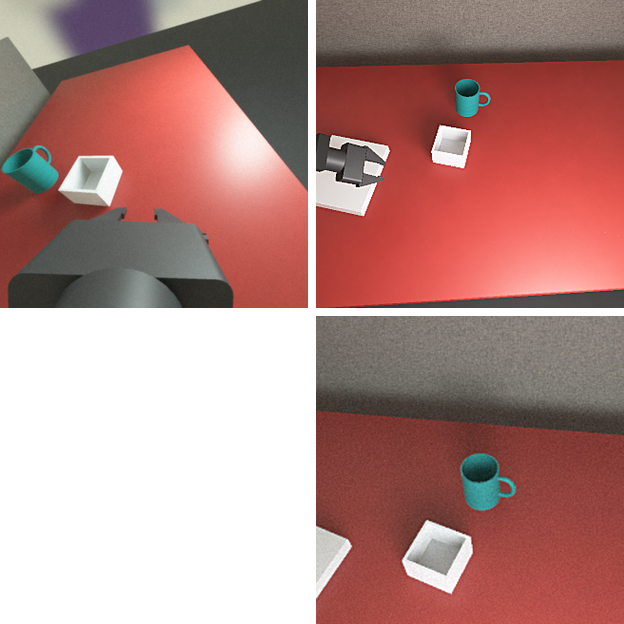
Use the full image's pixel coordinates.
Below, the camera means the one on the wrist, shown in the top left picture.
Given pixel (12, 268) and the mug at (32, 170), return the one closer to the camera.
Pixel (12, 268) is closer to the camera.
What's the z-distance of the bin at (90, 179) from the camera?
Roughly 43.2 centimetres from the viewpoint.
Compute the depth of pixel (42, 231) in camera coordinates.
36.4 centimetres, roughly.
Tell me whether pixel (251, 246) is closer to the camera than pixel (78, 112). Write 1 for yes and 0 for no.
1
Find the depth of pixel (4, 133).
Close to 72.8 centimetres.
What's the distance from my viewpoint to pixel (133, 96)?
Close to 69.0 centimetres.
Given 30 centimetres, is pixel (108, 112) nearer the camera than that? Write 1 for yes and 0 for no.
0
